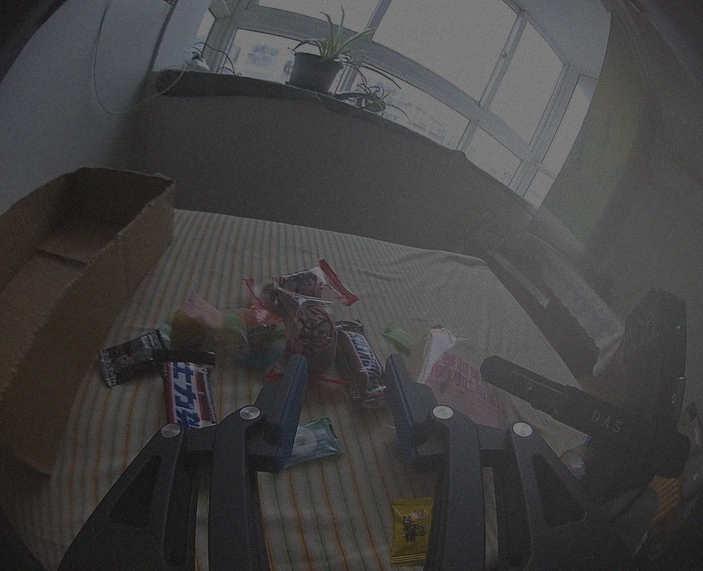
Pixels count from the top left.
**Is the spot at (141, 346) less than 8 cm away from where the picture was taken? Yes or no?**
no

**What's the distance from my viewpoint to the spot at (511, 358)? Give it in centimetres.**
29.9 cm

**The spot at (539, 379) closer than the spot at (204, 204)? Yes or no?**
yes

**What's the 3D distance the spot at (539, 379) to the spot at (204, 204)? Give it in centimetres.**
80.9 cm

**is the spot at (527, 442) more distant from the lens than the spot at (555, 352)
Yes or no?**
no

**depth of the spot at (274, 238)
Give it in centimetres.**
30.5 cm

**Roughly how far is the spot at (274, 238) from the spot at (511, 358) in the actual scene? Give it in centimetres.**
33.6 cm

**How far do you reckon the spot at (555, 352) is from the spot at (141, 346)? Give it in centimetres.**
53.0 cm

